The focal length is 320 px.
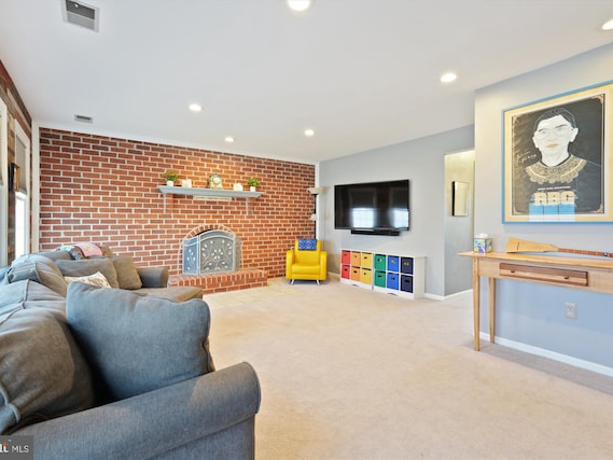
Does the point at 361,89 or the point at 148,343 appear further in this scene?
the point at 361,89

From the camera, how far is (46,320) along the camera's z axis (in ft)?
3.18

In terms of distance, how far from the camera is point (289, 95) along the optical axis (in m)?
3.19

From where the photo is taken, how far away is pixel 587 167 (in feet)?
8.01

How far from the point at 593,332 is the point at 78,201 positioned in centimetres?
574

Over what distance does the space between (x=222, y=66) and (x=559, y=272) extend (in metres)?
3.02

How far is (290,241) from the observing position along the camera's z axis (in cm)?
646

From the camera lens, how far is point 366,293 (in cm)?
499

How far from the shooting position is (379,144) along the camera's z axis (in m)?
5.28

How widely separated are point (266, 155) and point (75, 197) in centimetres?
307

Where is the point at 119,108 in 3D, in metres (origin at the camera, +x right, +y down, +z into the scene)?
(-2.09, -1.36, 3.56)

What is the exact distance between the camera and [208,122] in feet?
13.3

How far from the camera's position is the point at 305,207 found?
21.9ft

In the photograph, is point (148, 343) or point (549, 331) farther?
point (549, 331)

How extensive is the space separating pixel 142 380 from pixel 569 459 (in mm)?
1957

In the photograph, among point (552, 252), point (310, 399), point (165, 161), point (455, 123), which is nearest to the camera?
point (310, 399)

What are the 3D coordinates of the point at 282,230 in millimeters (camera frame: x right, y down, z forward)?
(-472, -3, 6340)

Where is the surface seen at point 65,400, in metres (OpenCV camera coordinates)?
(-0.67, 0.47, 0.89)

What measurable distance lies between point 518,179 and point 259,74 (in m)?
2.42

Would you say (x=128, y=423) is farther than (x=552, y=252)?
No

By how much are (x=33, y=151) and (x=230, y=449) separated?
4.73 meters

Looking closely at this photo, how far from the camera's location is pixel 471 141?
13.7 feet

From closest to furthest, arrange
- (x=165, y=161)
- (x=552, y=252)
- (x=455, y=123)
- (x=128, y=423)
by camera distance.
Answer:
(x=128, y=423)
(x=552, y=252)
(x=455, y=123)
(x=165, y=161)
